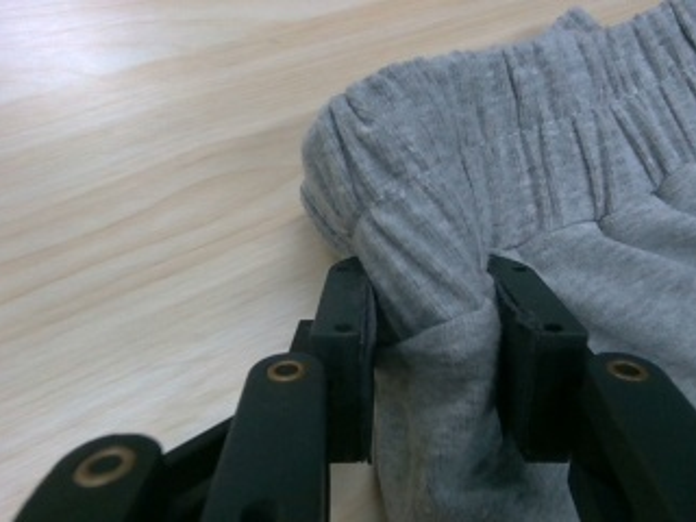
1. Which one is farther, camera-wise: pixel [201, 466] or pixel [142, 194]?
pixel [142, 194]
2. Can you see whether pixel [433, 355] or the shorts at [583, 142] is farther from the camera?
the shorts at [583, 142]
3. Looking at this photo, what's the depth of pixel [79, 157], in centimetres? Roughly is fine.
about 13 centimeters
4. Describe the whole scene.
A dark gripper has its two jaws on either side of a bunched part of a grey garment with a gathered, elastic-looking band. The garment lies on a pale surface with a wood-grain pattern, which is otherwise bare on the left.
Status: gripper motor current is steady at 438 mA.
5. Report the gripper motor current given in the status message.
The gripper motor current is 438 mA.
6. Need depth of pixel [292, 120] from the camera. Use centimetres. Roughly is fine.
about 15 centimeters
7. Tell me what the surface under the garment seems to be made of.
It seems to be made of light-colored wood, or something with a wood-grain finish.
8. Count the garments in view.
There is one garment in view.
